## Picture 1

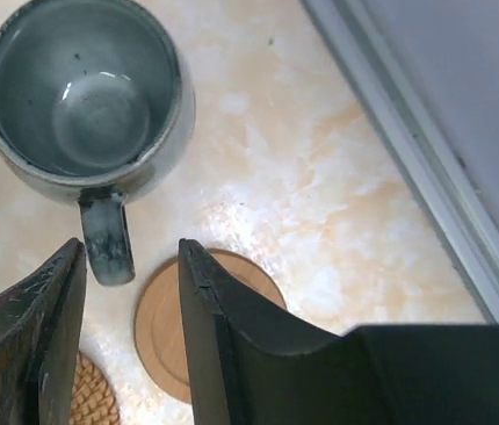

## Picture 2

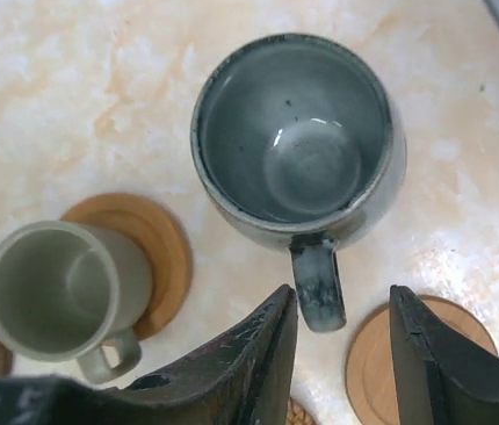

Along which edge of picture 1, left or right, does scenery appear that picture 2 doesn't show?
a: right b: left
a
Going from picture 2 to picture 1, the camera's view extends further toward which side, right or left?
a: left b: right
b
